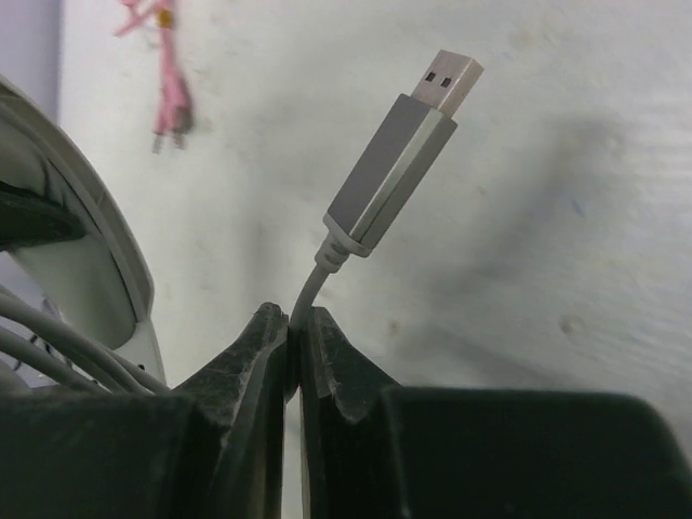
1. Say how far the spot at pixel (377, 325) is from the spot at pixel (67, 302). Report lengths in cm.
About 13.5 cm.
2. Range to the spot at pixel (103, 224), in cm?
About 18.4 cm.
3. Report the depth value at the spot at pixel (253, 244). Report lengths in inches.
About 9.7 in.
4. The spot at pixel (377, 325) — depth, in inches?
About 7.1 in.
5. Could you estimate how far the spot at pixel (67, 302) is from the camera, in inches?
About 7.7 in.
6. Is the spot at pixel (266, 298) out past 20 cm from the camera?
Yep.
